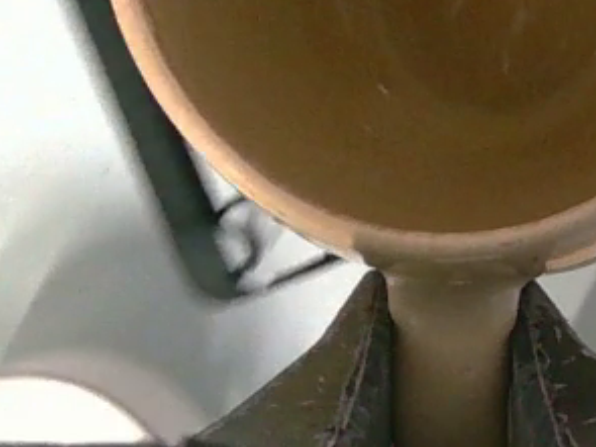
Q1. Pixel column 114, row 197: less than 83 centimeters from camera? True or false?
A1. true

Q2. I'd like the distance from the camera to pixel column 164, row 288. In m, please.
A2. 0.344 meters

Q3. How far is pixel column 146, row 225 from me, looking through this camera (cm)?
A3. 34.4 centimeters

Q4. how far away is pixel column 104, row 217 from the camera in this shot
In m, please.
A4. 0.347 meters

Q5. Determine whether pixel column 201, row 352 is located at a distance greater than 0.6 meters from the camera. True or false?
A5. false

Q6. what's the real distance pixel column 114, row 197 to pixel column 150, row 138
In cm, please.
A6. 7.2 centimeters

